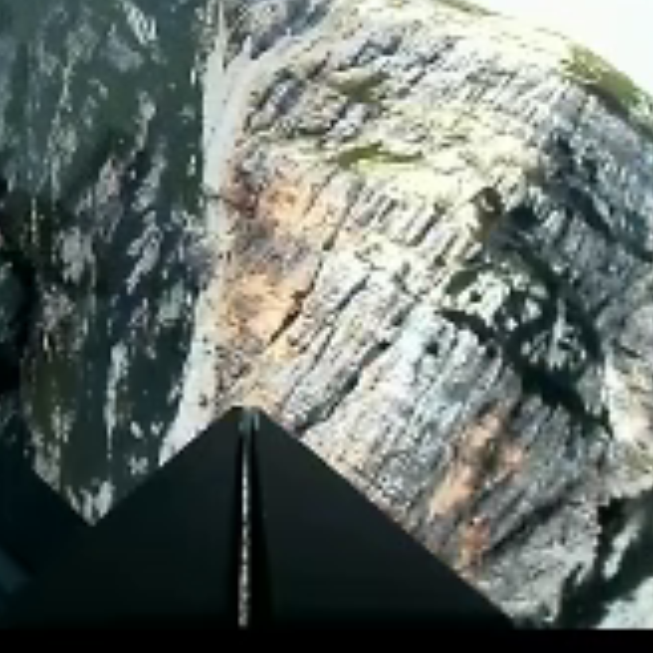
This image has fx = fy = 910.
1. Compute the depth of the spot at pixel x=595, y=531 in camera coordinates. (Unit: centimeters)
43.1 cm.
2. Find the distance between the spot at pixel x=129, y=587 and the camera. (Unit: centimeters)
9.9 cm.
3. Is the spot at pixel x=463, y=236 in excess of 60 cm from the lens? Yes or no?
No.
4. Looking at this photo, what's the depth of the spot at pixel x=388, y=93? (Unit: centimeters)
45.0 cm.
5. For my depth test, please say which of the spot at pixel x=400, y=205 and the spot at pixel x=236, y=439 is the farther object.
The spot at pixel x=400, y=205.
6. From where this photo was taken, how far away is the spot at pixel x=205, y=141? (Unit: centimeters)
45.7 cm.
